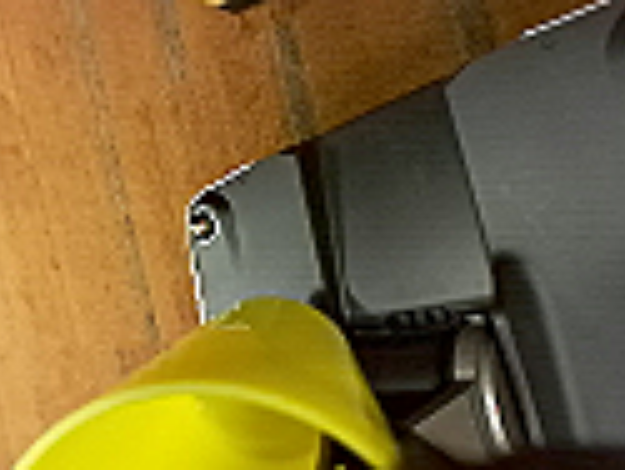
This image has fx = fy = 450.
[request] Please tell me the depth of the spot at column 132, row 307 as seen from the camera. I need it in feet.
[reply] 4.0
[request] How far is the spot at column 587, row 267 from me, looking through this camera? I need it in feet.
[reply] 1.3
[request] Could you estimate how far the spot at column 152, row 202 is from the camera? I need it in feet.
[reply] 3.7
[request] Tell me the distance from the camera to the spot at column 32, row 407. I need it in feet.
[reply] 5.5
[request] What's the extra depth of the spot at column 27, row 437 beyond the spot at column 82, row 257? I need it in feet.
[reply] 1.2
[request] Estimate how far from the lens the spot at column 27, row 232 is. I need it in feet.
[reply] 5.0
